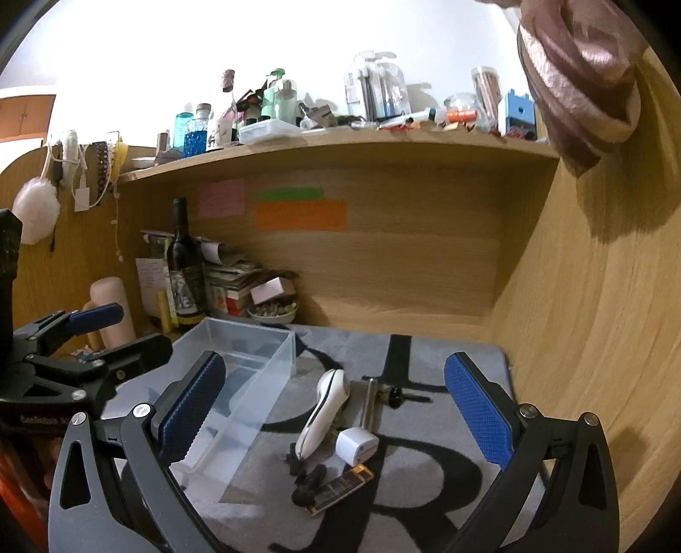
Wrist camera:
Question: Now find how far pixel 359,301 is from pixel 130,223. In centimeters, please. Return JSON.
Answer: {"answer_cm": 55.9}

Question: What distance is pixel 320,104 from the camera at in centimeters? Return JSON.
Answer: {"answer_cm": 47.6}

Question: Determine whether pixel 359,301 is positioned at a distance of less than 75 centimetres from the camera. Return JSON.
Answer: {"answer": true}

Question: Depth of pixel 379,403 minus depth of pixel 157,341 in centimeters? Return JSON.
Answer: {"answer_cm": 21.4}

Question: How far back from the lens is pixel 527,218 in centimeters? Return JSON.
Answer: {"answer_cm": 31.8}

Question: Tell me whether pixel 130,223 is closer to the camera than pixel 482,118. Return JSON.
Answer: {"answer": false}

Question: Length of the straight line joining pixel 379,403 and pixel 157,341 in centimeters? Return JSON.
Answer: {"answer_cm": 30.0}

